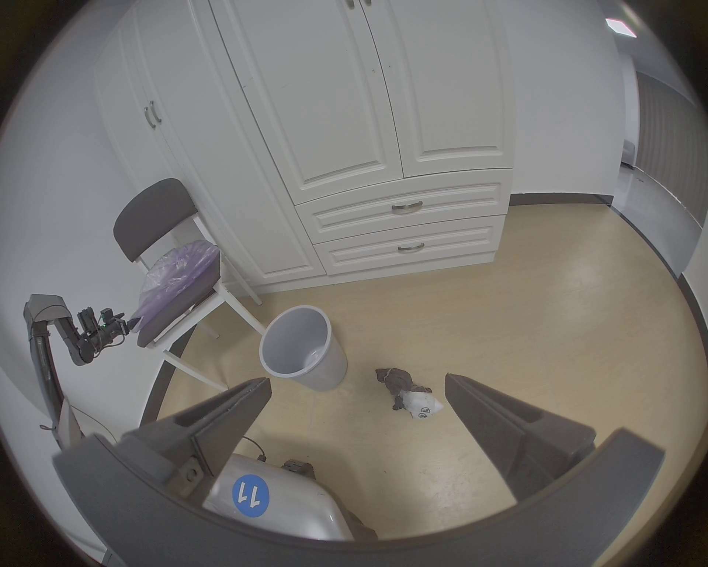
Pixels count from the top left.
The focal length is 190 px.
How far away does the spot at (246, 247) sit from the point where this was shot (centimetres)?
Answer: Somewhere near 81.8 cm.
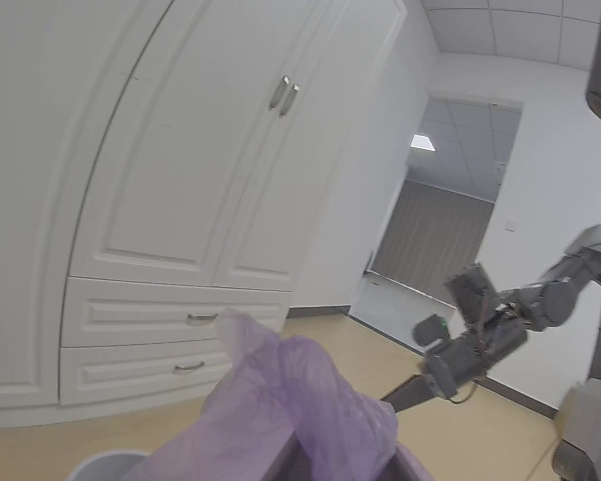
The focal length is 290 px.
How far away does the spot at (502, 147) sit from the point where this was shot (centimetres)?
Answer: Somewhere near 365.6 cm.
